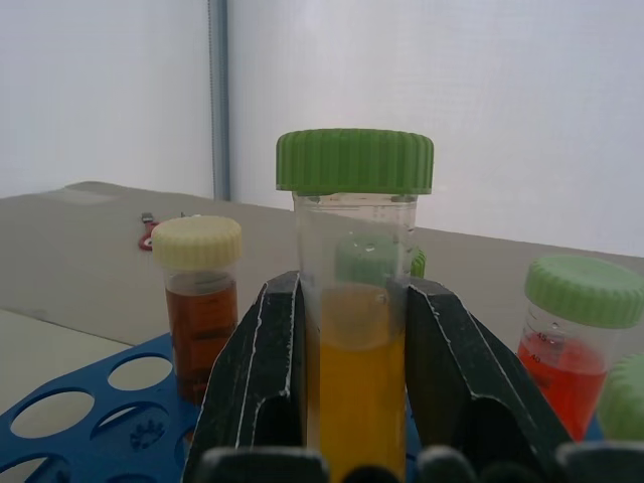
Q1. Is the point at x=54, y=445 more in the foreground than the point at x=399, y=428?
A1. no

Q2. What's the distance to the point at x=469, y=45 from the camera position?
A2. 28.3in

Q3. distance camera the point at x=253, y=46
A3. 33.6in

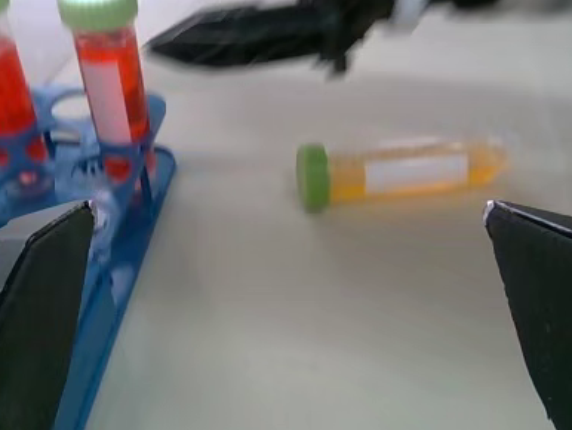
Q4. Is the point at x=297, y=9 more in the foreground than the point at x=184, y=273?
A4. yes

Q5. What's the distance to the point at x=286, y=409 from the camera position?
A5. 9.5in

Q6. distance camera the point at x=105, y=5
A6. 9.3in

